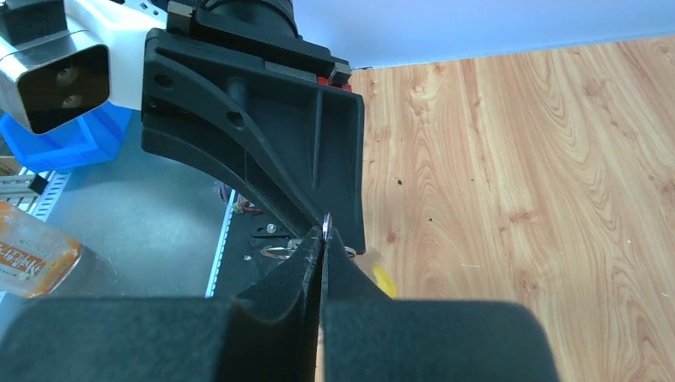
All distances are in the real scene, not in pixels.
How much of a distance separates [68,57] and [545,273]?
0.478m

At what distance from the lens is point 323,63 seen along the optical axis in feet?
0.601

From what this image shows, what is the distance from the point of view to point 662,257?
1.365ft

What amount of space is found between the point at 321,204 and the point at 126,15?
12.1 cm

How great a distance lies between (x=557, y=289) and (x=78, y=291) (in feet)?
2.112

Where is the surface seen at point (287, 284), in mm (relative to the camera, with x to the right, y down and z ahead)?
(-12, 22, 87)

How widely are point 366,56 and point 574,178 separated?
0.443m

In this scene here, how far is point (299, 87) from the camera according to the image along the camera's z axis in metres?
0.170

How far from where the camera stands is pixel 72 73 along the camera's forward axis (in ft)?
0.512

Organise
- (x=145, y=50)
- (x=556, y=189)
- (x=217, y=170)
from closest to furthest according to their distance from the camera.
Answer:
1. (x=145, y=50)
2. (x=217, y=170)
3. (x=556, y=189)

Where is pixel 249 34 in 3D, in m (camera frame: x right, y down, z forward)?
(-0.040, -0.071, 0.166)

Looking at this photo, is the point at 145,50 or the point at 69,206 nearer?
the point at 145,50

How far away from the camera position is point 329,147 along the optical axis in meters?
0.180

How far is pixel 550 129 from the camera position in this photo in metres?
0.538

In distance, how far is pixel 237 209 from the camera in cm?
55.7

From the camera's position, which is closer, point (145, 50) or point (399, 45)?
point (145, 50)

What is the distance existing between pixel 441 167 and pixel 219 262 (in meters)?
0.345

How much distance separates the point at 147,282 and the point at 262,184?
0.432 meters

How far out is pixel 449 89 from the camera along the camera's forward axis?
0.619 metres

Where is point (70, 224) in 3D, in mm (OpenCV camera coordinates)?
(-446, 56, 615)

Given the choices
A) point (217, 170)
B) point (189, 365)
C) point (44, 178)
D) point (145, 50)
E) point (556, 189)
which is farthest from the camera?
point (44, 178)

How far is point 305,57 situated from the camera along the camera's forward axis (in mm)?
177

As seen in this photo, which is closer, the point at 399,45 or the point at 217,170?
the point at 217,170
